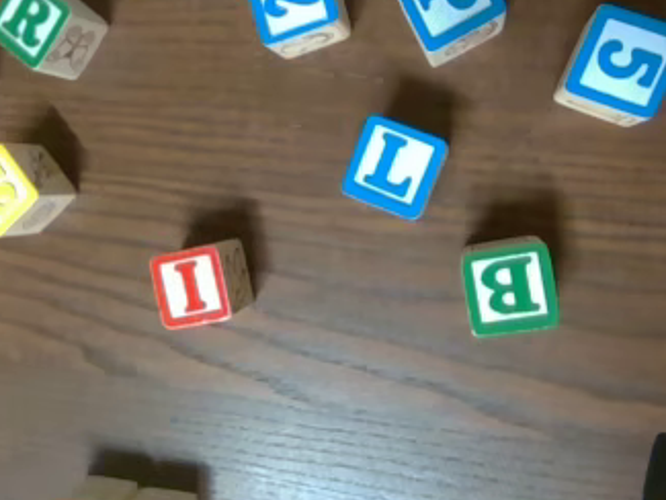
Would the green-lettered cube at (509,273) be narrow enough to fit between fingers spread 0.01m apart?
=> nope
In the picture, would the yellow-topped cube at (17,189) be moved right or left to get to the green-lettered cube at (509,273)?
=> right
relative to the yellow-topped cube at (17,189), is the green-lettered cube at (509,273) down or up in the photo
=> down
